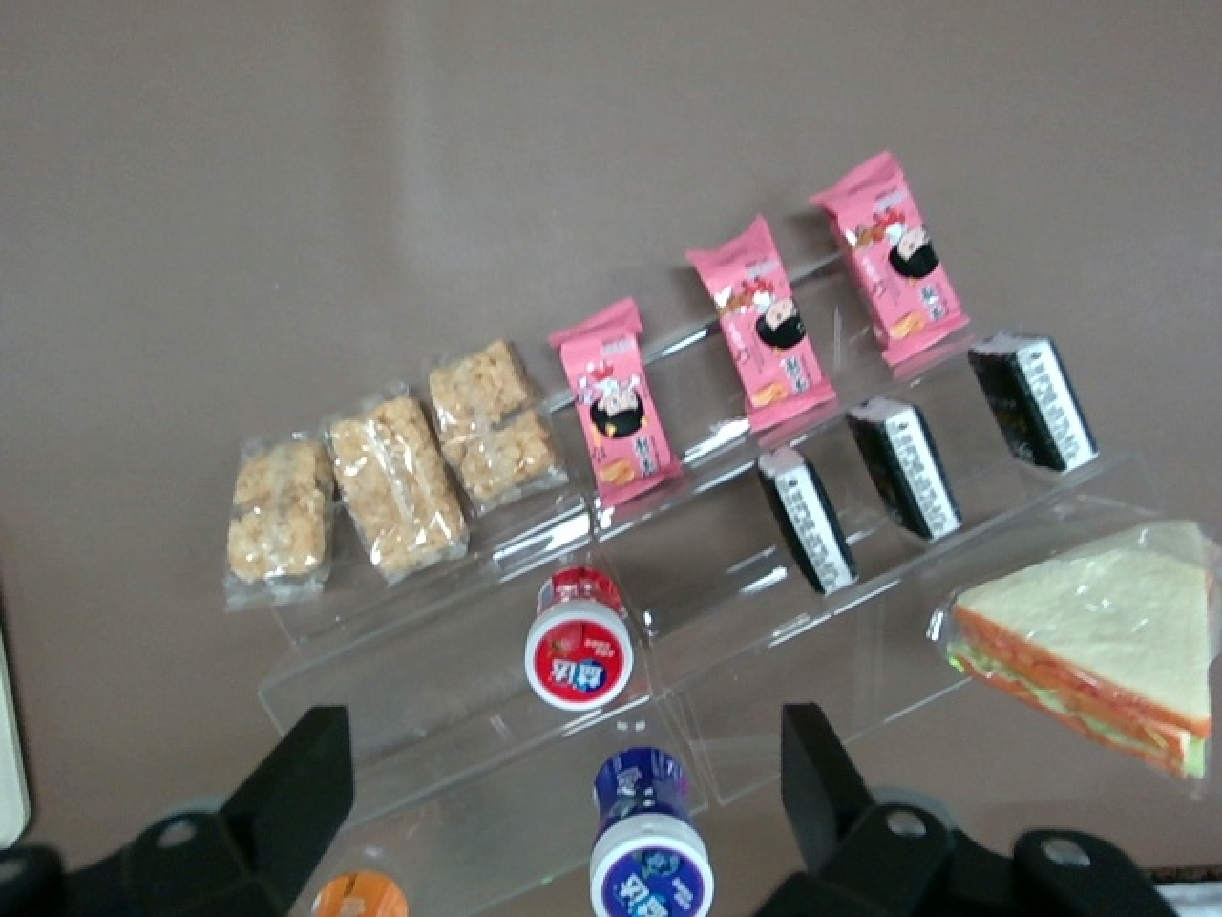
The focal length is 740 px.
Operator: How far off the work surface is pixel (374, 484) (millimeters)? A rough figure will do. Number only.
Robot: 42
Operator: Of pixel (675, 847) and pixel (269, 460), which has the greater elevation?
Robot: pixel (675, 847)
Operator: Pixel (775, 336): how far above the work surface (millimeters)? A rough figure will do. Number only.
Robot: 65
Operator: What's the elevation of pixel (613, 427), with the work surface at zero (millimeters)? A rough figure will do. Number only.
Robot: 65
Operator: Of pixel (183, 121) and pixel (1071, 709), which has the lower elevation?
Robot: pixel (183, 121)
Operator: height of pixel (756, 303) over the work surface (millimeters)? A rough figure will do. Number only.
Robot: 65
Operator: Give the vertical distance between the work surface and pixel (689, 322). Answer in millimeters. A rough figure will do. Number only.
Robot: 0
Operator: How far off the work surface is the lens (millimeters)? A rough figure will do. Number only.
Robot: 528
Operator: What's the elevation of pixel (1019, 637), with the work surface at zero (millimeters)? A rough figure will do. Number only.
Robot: 197
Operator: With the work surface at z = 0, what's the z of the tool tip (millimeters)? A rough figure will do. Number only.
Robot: 381
